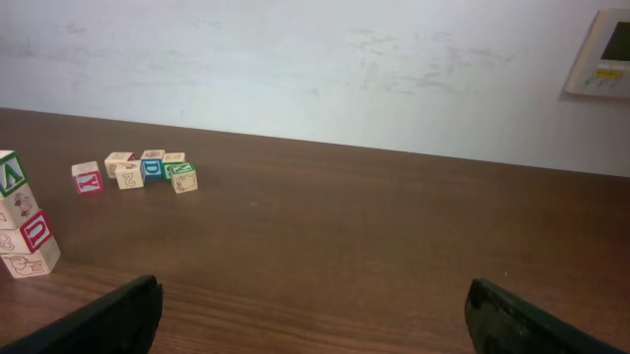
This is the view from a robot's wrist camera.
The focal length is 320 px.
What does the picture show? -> Small letter blocks, some stacked and some in a loose group, sit at the left of a brown wooden table by a white wall, with dark gripper fingers at the bottom edge and part of a pale device at the upper right.
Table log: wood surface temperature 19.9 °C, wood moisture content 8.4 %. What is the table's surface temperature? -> The table's surface temperature is 19.9 °C.
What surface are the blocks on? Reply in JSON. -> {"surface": "dark brown wooden tabletop"}
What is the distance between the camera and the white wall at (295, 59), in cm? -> Approx. 56.5 cm
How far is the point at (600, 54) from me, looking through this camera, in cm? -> Approx. 48.3 cm
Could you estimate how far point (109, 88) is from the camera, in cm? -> Approx. 63.8 cm
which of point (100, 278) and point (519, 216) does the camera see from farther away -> Point (519, 216)
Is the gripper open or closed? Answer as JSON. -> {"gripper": "open"}
